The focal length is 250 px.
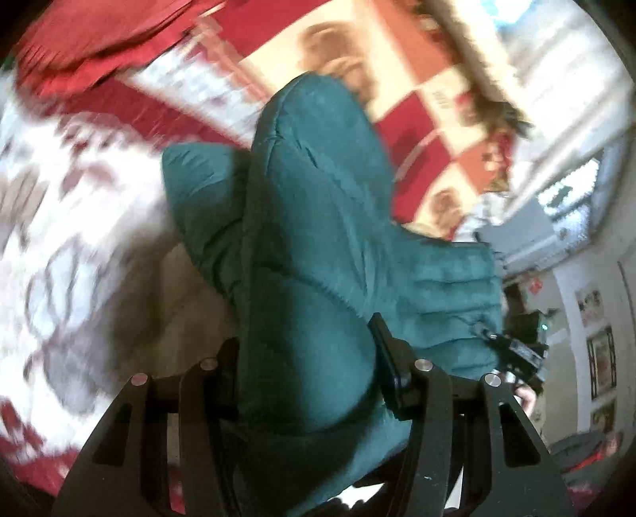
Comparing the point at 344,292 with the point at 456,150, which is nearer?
the point at 344,292

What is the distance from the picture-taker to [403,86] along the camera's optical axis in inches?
15.80

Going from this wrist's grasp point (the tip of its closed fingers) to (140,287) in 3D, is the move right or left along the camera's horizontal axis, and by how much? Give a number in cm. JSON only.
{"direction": "left", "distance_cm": 13.5}

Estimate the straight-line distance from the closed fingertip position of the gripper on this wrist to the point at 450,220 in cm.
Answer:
72.0

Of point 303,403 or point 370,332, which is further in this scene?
point 370,332

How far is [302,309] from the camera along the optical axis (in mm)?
77

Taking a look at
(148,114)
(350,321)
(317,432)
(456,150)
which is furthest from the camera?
(456,150)

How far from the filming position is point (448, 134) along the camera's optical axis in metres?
0.515

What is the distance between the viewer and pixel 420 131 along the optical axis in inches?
19.26

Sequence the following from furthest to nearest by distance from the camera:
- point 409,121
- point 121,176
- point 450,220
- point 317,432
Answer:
point 450,220, point 409,121, point 121,176, point 317,432

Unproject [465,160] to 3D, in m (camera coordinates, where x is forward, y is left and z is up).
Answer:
(0.587, -0.450, 0.299)

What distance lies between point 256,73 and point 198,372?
410mm

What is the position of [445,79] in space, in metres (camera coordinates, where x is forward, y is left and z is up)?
(0.400, -0.309, 0.429)

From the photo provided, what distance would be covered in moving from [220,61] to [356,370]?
0.419 meters

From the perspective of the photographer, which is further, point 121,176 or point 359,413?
point 121,176

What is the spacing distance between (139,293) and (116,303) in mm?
22

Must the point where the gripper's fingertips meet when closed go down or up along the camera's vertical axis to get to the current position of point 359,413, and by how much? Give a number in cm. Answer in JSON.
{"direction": "down", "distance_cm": 2.0}

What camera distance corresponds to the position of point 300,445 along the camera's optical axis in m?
0.062

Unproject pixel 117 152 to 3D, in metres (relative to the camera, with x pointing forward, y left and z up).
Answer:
(0.189, 0.222, 0.123)

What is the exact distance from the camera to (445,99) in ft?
1.439

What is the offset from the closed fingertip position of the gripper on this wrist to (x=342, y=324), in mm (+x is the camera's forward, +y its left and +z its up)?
(-46, -10, 12)

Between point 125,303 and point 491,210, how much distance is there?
44.01 inches

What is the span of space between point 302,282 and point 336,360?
0.093ft

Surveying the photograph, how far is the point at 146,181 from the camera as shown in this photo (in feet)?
0.651

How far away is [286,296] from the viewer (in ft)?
0.259

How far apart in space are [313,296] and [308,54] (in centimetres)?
43.2

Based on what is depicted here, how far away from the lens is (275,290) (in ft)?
0.265
